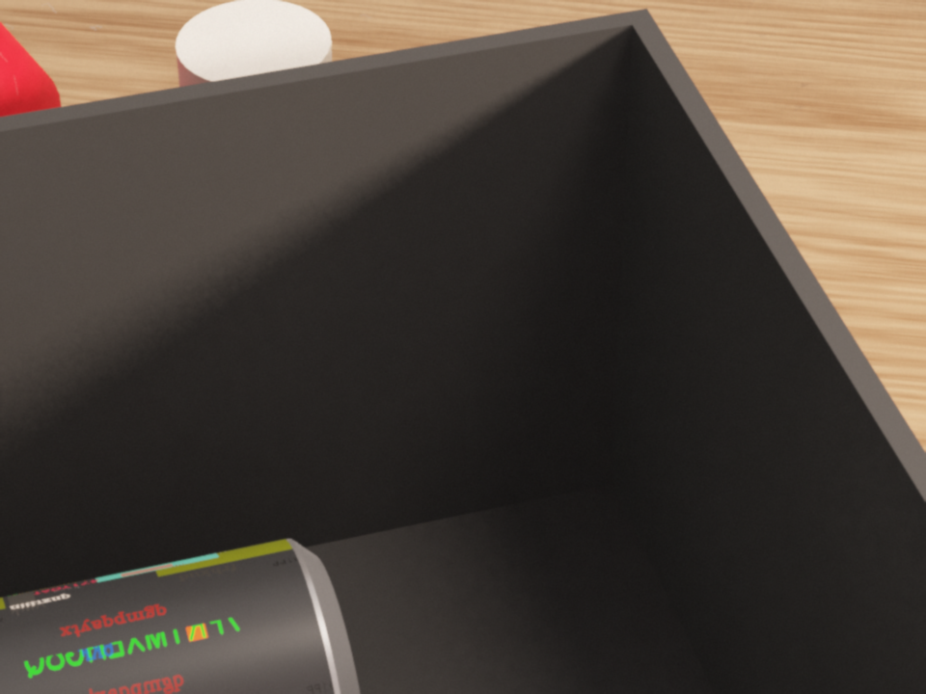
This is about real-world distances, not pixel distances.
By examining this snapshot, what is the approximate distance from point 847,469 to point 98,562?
0.587 feet

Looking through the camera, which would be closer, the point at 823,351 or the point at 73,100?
the point at 823,351

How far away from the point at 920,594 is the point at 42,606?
0.518 feet

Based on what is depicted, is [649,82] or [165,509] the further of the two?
[165,509]

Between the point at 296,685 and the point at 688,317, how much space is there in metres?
0.100

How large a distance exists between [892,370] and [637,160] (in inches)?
4.78

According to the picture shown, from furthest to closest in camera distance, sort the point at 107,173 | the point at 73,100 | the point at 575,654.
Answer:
the point at 73,100
the point at 575,654
the point at 107,173

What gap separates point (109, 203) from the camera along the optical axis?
1.559ft

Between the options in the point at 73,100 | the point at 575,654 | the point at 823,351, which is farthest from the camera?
the point at 73,100

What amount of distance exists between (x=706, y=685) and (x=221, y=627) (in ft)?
0.358

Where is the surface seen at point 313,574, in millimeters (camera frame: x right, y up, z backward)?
(-27, -41, -466)

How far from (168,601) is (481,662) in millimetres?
84

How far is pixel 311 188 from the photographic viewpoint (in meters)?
0.486

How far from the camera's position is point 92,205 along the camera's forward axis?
1.556 feet

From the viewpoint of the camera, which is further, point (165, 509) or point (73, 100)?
point (73, 100)

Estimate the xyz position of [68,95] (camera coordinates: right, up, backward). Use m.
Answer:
(-0.102, 0.065, -0.675)

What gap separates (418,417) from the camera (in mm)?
531

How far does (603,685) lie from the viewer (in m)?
0.515

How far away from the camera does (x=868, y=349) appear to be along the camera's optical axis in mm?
597

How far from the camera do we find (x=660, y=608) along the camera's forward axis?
53.1cm

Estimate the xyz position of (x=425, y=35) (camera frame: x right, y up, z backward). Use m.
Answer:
(-0.010, 0.083, -0.696)

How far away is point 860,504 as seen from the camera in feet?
1.356

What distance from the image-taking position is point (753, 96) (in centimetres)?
67.3
